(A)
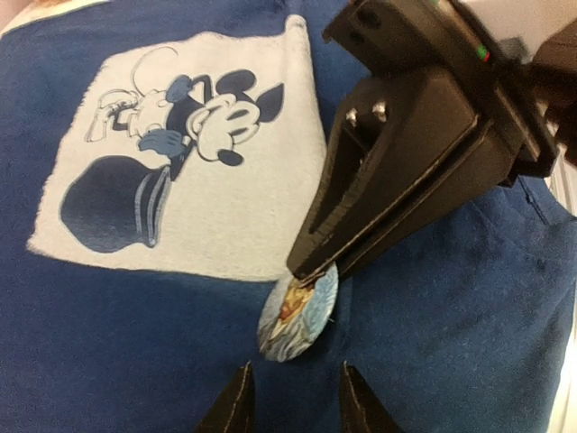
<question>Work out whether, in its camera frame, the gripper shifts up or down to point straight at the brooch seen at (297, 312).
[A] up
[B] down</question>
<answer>[A]</answer>
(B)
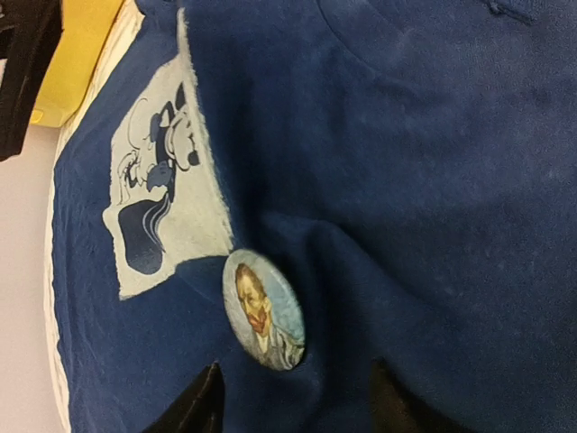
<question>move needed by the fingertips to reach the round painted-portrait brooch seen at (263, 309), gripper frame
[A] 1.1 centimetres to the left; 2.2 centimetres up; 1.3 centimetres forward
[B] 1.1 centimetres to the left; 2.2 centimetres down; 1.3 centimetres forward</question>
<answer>[A]</answer>
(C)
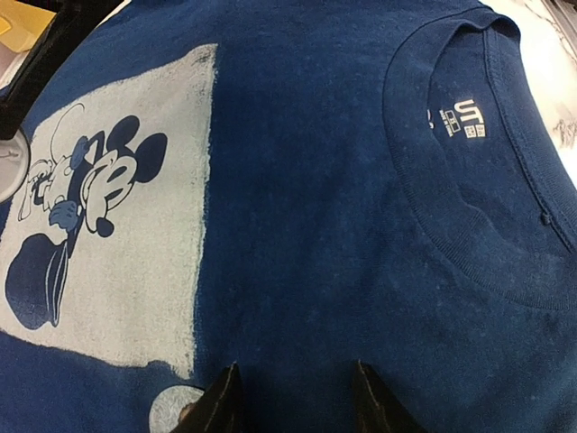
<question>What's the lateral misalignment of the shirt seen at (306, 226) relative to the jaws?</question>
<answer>0.4 centimetres to the right</answer>
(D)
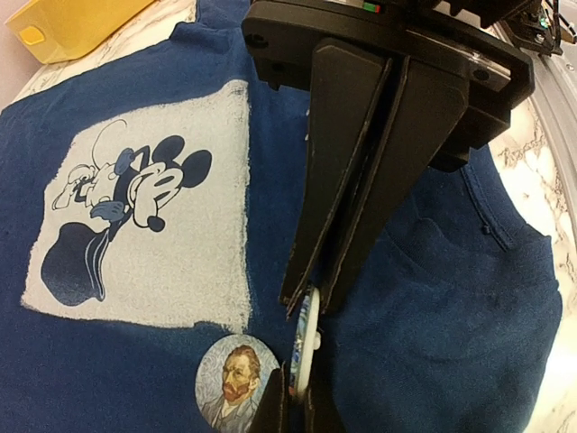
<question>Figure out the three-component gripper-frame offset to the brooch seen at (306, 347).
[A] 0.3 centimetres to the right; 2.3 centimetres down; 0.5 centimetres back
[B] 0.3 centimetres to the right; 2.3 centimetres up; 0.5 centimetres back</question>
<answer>[B]</answer>
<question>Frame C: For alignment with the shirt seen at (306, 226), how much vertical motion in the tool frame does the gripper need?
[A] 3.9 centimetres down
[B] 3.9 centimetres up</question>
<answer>[B]</answer>
